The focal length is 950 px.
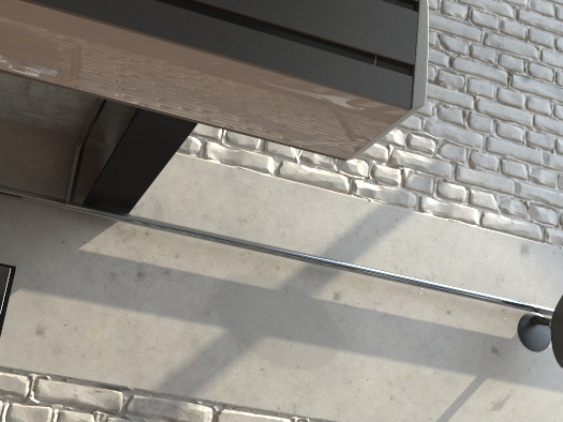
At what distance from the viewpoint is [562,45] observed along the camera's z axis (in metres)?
3.89

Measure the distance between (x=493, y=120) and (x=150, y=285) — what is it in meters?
1.52

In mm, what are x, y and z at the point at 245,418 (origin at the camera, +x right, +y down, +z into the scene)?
(-113, 644, 2980)

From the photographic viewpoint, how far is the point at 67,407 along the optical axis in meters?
2.81

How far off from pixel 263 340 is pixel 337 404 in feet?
1.05

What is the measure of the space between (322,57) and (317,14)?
3 cm

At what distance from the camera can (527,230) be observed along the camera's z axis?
11.7ft

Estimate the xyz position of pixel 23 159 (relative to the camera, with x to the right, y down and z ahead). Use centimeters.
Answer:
(-80, -16, 296)

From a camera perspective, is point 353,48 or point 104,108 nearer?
point 353,48

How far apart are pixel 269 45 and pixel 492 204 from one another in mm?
2990

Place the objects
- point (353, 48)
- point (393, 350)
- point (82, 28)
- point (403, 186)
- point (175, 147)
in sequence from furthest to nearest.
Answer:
point (403, 186), point (393, 350), point (175, 147), point (353, 48), point (82, 28)

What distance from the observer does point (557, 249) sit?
359 cm

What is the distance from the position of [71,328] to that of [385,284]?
42.4 inches

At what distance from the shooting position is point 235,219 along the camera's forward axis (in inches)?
124

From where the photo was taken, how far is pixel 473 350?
334 centimetres

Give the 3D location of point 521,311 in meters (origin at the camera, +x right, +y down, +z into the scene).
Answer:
(0.87, 0.36, 3.45)

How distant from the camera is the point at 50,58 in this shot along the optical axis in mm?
679

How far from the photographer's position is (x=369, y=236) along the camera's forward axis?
331 centimetres

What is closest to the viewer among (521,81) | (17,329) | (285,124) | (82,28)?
(82,28)

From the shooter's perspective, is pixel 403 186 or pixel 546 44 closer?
pixel 403 186

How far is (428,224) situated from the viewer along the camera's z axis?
3414 millimetres

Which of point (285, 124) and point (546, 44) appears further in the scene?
point (546, 44)

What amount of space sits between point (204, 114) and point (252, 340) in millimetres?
2372
